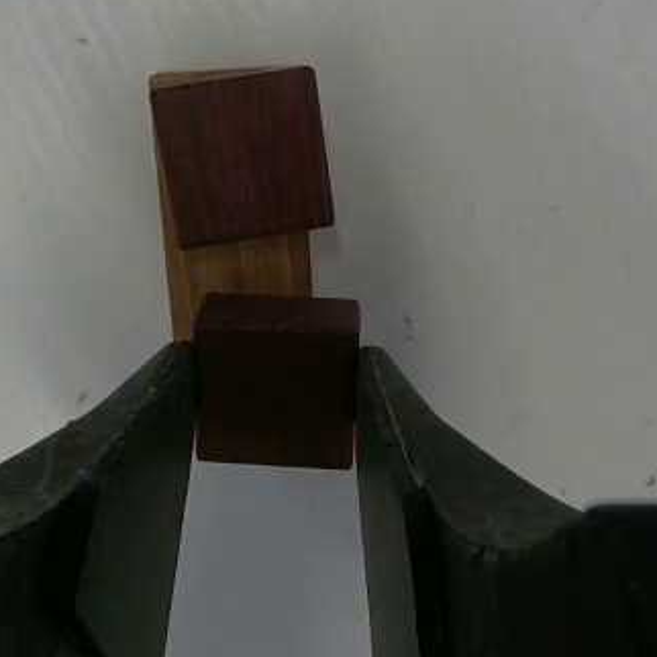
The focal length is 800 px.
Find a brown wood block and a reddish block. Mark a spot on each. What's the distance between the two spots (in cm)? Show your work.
Brown wood block: pixel (272, 266), depth: about 16.2 cm
Reddish block: pixel (239, 139), depth: about 14.4 cm
Offset in the image plane: about 2.3 cm
Depth offset = 16.2 - 14.4 = 1.8 cm
Distance = sqrt(offset in the image plane^2 + depth offset^2) = sqrt(2.3^2 + 1.8^2) = 2.9 cm
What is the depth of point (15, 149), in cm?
16.8
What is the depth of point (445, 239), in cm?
18.1
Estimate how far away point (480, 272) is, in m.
0.184
